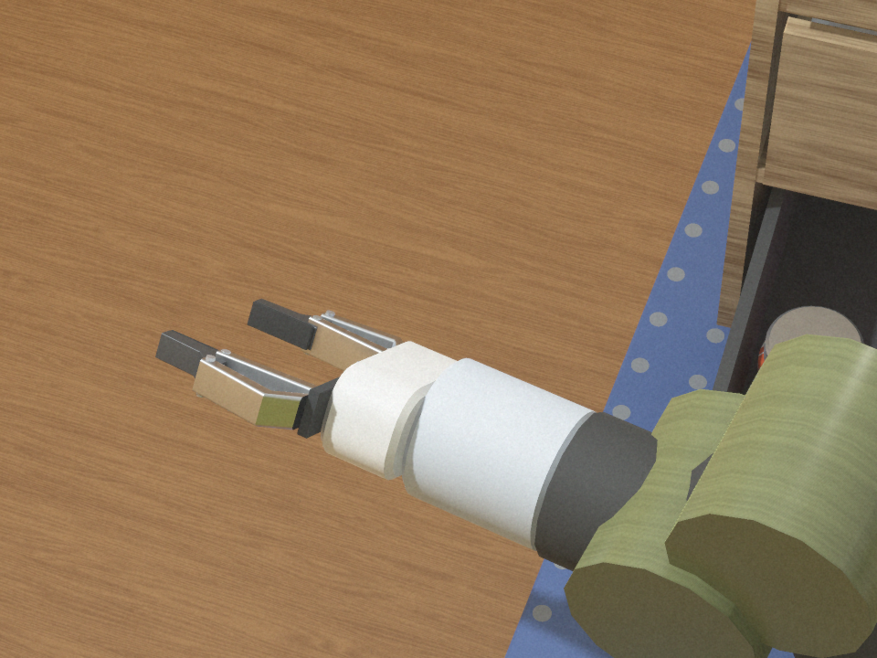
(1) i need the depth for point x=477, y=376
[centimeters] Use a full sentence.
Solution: The distance from the camera to point x=477, y=376 comes out to 126cm.
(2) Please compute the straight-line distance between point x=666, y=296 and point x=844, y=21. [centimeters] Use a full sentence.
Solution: The direct distance between point x=666, y=296 and point x=844, y=21 works out to 32cm.
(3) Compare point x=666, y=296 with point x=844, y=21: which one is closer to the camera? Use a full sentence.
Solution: Looking at point x=666, y=296 and point x=844, y=21, what sits nearer the lens is point x=844, y=21.
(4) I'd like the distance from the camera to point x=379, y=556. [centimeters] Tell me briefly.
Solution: In camera coordinates, point x=379, y=556 has a depth of 259cm.
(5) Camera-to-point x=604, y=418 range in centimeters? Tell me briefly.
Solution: Point x=604, y=418 sits 125cm from the camera.
